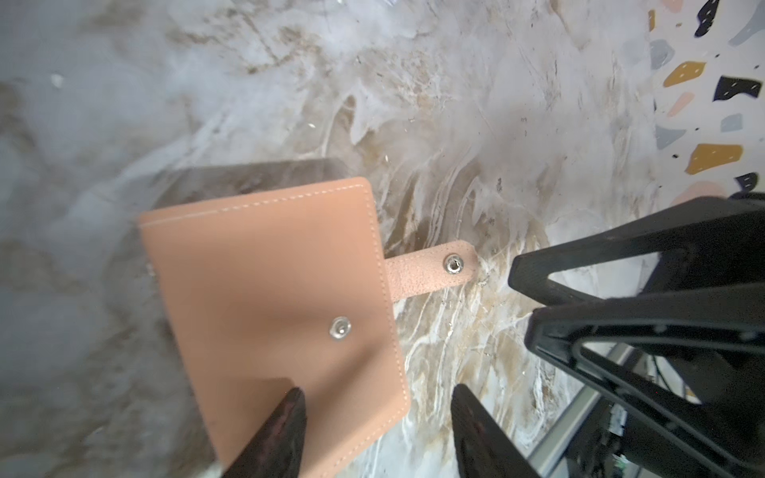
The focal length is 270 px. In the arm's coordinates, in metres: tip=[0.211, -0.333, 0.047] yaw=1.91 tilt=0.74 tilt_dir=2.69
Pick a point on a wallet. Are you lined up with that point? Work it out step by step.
Wallet: at (280, 284)
Spot straight below the gripper: (365, 389)
Offset right in the picture: about -0.032 m
Offset up in the picture: about 0.039 m
Picture right, in the arm's axes = (cos(yaw), sin(yaw)) = (cos(1.91), sin(1.91)) = (-0.333, 0.943)
Picture up, in the arm's axes = (-sin(yaw), cos(yaw)) = (-0.943, -0.333)
Move = offset right * picture right + offset up * picture up = -0.032 * (-0.333, 0.943) + 0.039 * (-0.943, -0.333) = (-0.026, -0.043) m
Target = tip + move = (0.211, -0.333) + (-0.026, -0.043) = (0.185, -0.376) m
Length of the move = sqrt((-0.026)^2 + (-0.043)^2) = 0.050 m
Lined up (within 0.02 m)? 0.050 >= 0.02, so no
